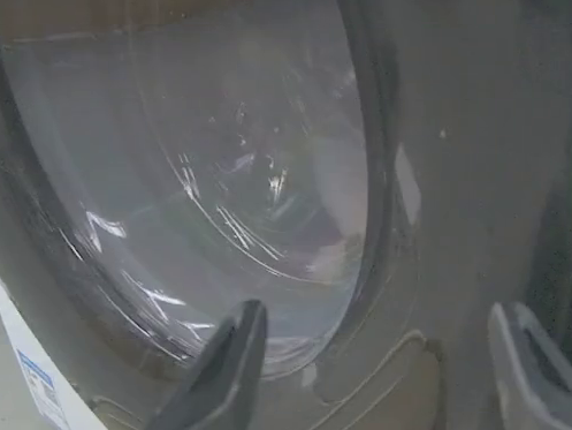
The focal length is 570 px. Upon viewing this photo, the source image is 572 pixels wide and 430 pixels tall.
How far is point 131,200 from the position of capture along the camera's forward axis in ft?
1.40

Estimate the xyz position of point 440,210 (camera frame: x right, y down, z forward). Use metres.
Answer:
(0.045, -0.001, 0.163)

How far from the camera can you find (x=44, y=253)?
16.50 inches

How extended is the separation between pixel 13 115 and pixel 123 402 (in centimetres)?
20.5

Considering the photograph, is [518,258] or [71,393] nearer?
[518,258]

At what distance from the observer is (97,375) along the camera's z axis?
0.40 m

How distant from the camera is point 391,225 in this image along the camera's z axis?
180 mm

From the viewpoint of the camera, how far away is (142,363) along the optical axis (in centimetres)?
37.1

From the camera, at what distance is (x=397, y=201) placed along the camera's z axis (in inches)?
6.85

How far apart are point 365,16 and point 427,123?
0.114 feet

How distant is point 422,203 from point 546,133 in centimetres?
4.3

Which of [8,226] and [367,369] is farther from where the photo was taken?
[8,226]

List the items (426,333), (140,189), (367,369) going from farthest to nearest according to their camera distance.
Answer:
(140,189), (367,369), (426,333)

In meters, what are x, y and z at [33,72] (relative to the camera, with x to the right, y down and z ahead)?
(-0.162, -0.091, 0.403)

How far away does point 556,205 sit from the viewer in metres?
0.14

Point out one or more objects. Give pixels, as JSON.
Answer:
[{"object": "door", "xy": [172, 143]}]

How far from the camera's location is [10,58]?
0.40m
